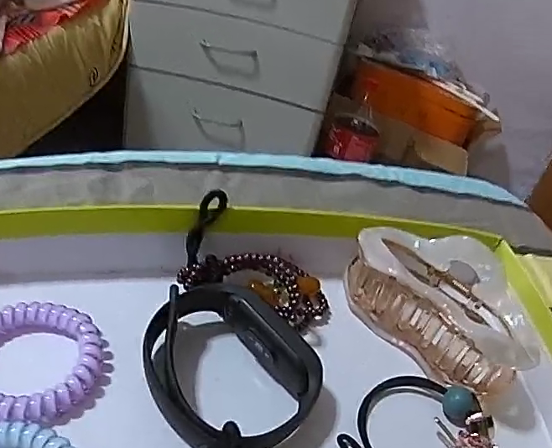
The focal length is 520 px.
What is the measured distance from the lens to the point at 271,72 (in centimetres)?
92.9

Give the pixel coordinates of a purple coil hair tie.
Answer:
[32, 362]

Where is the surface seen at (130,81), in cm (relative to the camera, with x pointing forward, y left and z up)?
(98.4, 27.5, 29.6)

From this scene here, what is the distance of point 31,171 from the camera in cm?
25.5

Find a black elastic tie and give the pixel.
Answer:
(404,435)

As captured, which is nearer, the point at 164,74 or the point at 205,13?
the point at 205,13

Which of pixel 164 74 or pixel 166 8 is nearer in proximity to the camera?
pixel 166 8

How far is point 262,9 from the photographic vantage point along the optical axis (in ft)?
2.82

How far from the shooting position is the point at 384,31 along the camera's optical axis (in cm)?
124.4

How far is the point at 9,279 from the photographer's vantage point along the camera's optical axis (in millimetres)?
191

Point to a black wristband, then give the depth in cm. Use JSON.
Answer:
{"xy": [232, 365], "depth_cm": 18.7}

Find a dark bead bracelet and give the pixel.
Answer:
(278, 280)

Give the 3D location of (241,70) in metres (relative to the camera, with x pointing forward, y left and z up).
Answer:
(0.938, 0.056, 0.289)

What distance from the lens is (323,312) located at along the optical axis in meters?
0.22

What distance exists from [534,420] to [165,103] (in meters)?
0.92

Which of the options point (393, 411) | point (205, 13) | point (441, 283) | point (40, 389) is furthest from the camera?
point (205, 13)

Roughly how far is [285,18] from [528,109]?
0.79 metres

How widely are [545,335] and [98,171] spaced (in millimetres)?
239

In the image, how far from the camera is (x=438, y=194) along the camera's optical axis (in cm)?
34.0

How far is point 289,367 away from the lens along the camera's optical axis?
0.17 metres

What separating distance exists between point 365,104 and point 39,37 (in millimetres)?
664
